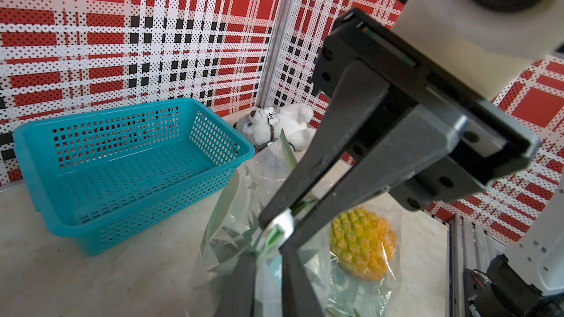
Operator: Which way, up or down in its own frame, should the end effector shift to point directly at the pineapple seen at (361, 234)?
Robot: Down
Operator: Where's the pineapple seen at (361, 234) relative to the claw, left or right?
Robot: Right
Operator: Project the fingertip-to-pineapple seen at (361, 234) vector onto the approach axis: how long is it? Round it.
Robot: 24 centimetres
